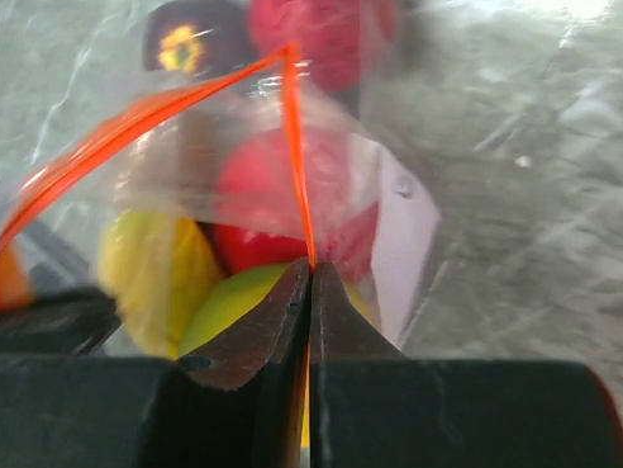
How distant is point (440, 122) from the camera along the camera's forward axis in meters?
0.244

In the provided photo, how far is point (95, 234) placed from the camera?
1.436ft

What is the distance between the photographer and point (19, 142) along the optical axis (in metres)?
0.470

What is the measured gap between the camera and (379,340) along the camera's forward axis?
0.087 metres

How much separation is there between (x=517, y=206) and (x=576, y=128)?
4.4 centimetres

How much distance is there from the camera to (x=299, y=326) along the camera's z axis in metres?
0.098

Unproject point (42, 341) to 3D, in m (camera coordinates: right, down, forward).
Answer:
(-0.080, 0.032, 0.152)

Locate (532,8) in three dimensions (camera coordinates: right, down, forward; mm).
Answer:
(97, -98, 208)

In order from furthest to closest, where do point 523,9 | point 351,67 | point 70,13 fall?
point 70,13 → point 351,67 → point 523,9

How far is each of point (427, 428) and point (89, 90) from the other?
422 mm

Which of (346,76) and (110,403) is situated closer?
(110,403)

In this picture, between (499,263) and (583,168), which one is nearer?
(583,168)

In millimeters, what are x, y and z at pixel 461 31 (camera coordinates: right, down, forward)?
(71, -95, 227)

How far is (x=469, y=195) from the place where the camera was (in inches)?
9.70

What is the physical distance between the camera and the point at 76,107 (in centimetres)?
40.6

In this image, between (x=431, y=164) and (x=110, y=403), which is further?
(x=431, y=164)

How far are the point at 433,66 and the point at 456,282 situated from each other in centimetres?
11.1

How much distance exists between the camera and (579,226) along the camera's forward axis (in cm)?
22.1

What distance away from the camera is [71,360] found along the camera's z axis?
0.116ft

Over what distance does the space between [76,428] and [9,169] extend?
1.784 feet

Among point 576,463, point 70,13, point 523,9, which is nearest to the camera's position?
point 576,463

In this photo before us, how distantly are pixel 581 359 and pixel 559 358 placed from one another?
0.010 m

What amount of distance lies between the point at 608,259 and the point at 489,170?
0.066 m
